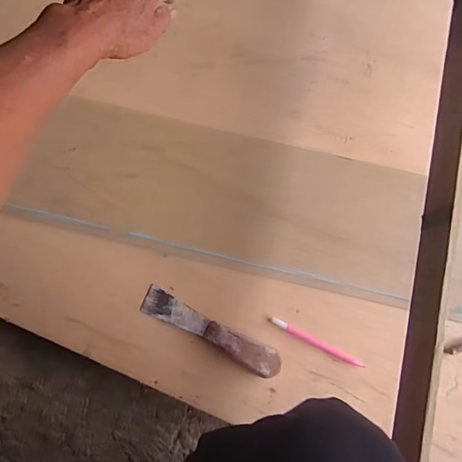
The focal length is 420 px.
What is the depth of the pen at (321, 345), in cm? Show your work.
Edges: (268, 318), (362, 367)
Actual span across the view ≈ 14.7 cm
Apparent span = √((362 - 268)² + (367 - 318)²) = 106 px
Distance = focal length · actual span / apparent span = 420 · 14.7 / 106 = 58.2 cm
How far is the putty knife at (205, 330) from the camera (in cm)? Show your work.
Edges: (145, 295), (280, 369)
Actual span across the view ≈ 21.1 cm
Apparent span = √((280 - 145)² + (369 - 295)²) = 154 px
Distance = focal length · actual span / apparent span = 420 · 21.1 / 154 = 57.5 cm
